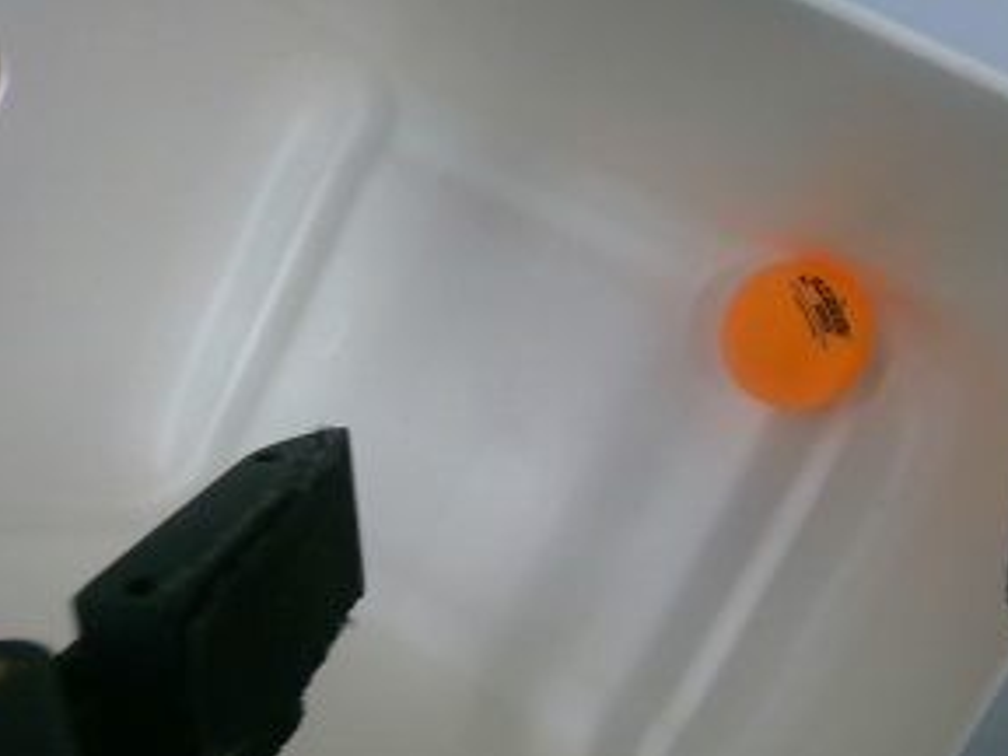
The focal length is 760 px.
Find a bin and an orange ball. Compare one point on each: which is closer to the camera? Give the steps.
Bin: pixel (456, 400), depth ~ 24.9 cm
Orange ball: pixel (796, 330), depth ~ 22.4 cm
Depths: 22.4 < 24.9
Closer: orange ball
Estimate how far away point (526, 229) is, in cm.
24.2
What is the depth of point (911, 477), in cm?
22.9
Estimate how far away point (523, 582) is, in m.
0.248
